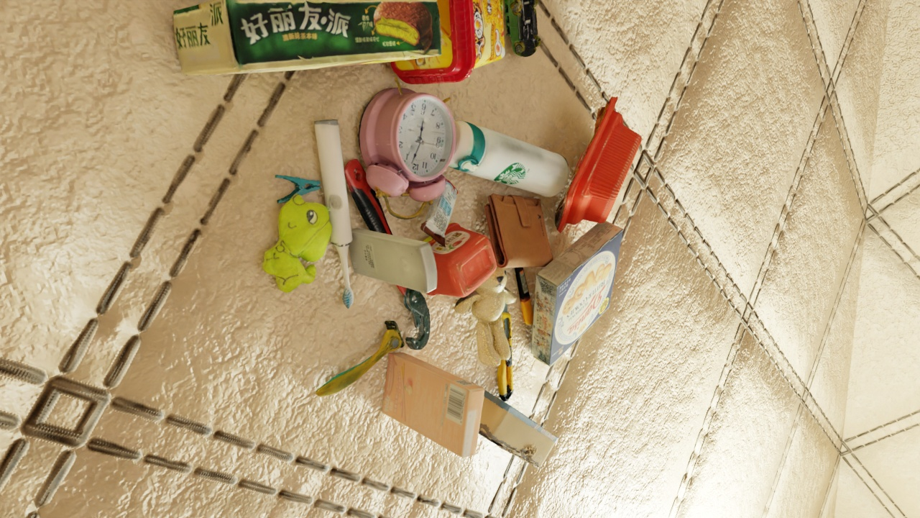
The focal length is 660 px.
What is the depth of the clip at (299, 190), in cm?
72.2
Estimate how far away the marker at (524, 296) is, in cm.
103.1
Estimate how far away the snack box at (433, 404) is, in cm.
82.3
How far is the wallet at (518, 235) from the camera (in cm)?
95.8
